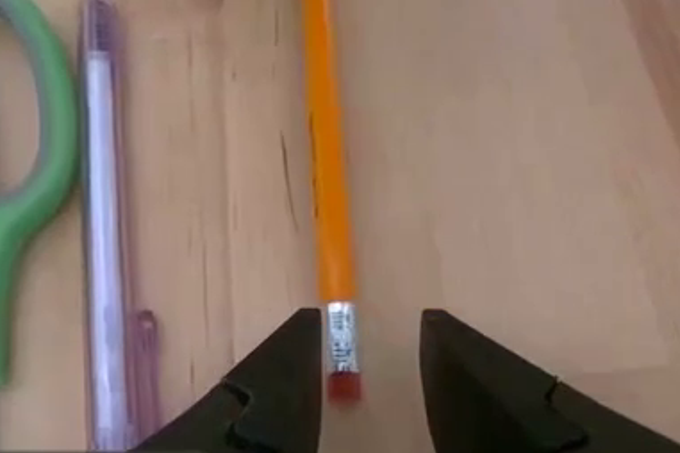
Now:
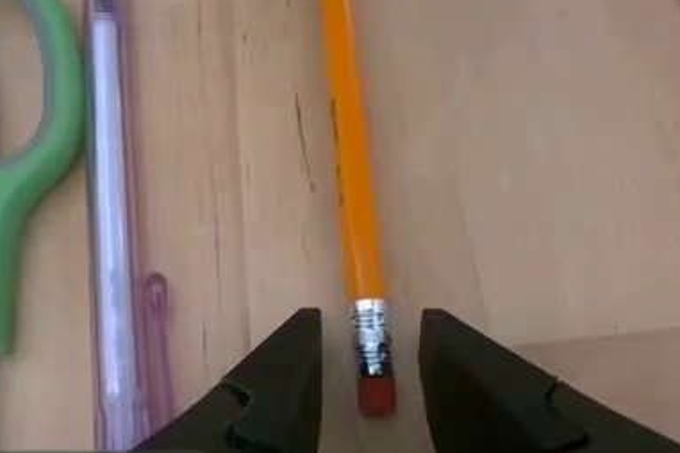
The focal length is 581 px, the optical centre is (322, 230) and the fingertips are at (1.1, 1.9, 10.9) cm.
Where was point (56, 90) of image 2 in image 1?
[51, 127]
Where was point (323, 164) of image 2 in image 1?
[306, 200]
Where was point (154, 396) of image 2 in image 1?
[144, 428]
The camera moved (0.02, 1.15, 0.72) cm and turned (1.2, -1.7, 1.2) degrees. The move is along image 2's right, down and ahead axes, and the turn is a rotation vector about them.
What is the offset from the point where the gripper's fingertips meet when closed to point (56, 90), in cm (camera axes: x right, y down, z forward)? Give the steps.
Same point in image 1: (51, 127)
Lens distortion: small
With the camera's turn undone = (51, 127) rotated by (-1.2, 1.7, -1.2) degrees = (71, 146)
Parallax in y = 146 - 90 = 56 px
Pixels from centre = 146 - 230 = -84 px
Depth = (focal length × move down - pixels from centre × move ahead) / parallax = (581 × 1.15 - (-84) × 0.72) / 56 = (668.15 - (-60.48)) / 56 = 728.63 / 56 = 13.0 cm
Right of the camera = (x - centre x) × depth / focal length = (56 - 322) × 13.0 / 581 = -6.0 cm
Down from the camera = (y - centre y) × depth / focal length = (90 - 230) × 13.0 / 581 = -3.1 cm
Offset = (right, down, depth) - fingertips = (-6.0, -3.1, 13.0) - (1.1, 1.9, 10.9) = (-7.1, -5.0, 2.1) cm
Between the fingers? no
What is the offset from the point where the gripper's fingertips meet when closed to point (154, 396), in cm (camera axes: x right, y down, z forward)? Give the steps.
Same point in image 1: (144, 428)
Lens distortion: small
With the camera's turn undone = (144, 428) rotated by (-1.2, 1.7, -1.2) degrees = (166, 443)
Parallax in y = 443 - 396 = 47 px
Pixels from centre = 443 - 230 = 213 px
Depth = (focal length × move down - pixels from centre × move ahead) / parallax = (581 × 1.15 - 213 × 0.72) / 47 = (668.15 - 153.36) / 47 = 514.79 / 47 = 11.0 cm
Right of the camera = (x - centre x) × depth / focal length = (154 - 322) × 11.0 / 581 = -3.2 cm
Down from the camera = (y - centre y) × depth / focal length = (396 - 230) × 11.0 / 581 = 3.1 cm
Offset = (right, down, depth) - fingertips = (-3.2, 3.1, 11.0) - (1.1, 1.9, 10.9) = (-4.3, 1.2, 0.1) cm
Between the fingers? maybe
